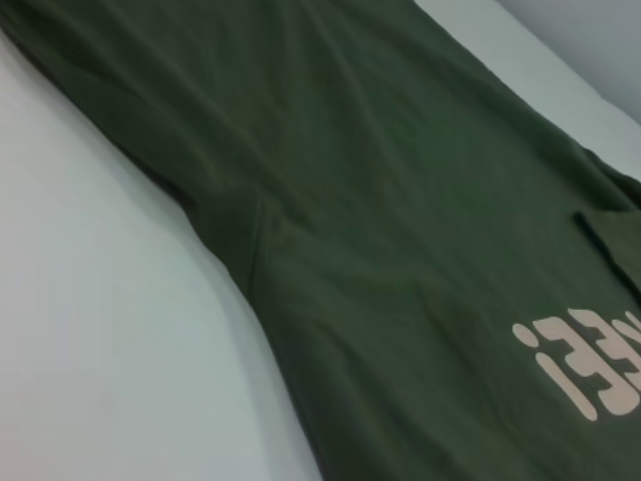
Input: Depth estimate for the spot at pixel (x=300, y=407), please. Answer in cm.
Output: The camera is 26.6 cm from the spot at pixel (x=300, y=407).
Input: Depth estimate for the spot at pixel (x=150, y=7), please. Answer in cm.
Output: The camera is 43.3 cm from the spot at pixel (x=150, y=7).
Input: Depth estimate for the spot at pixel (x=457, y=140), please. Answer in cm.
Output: The camera is 55.3 cm from the spot at pixel (x=457, y=140).
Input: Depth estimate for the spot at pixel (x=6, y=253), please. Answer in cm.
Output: The camera is 23.9 cm from the spot at pixel (x=6, y=253).
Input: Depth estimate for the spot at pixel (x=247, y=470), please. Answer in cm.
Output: The camera is 23.1 cm from the spot at pixel (x=247, y=470).
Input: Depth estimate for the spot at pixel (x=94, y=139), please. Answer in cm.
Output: The camera is 31.3 cm from the spot at pixel (x=94, y=139).
